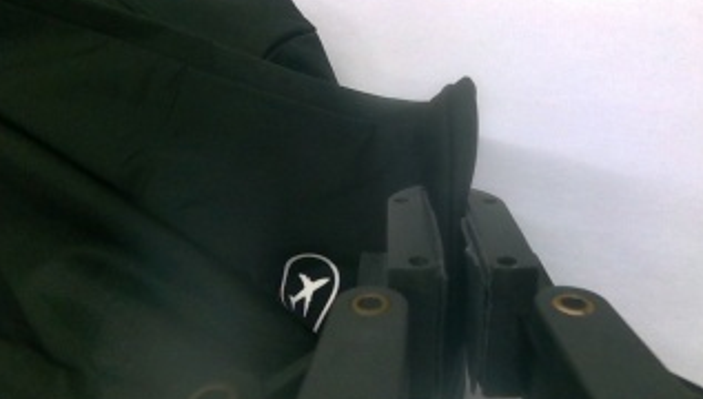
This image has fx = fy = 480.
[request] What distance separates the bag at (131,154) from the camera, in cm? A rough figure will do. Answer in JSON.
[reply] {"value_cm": 19}
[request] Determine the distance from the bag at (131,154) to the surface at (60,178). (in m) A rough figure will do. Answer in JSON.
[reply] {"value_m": 0.03}
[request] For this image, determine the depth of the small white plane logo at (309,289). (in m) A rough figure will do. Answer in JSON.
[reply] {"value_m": 0.15}
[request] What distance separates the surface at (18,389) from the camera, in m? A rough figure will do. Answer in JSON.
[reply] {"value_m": 0.15}
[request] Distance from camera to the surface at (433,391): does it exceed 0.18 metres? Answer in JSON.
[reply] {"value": false}
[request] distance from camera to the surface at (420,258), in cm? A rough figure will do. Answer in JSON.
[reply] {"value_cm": 8}
